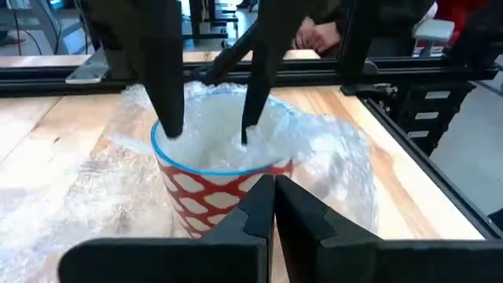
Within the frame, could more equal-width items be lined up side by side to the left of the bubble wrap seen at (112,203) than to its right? no
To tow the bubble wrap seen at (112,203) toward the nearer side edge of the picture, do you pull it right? no
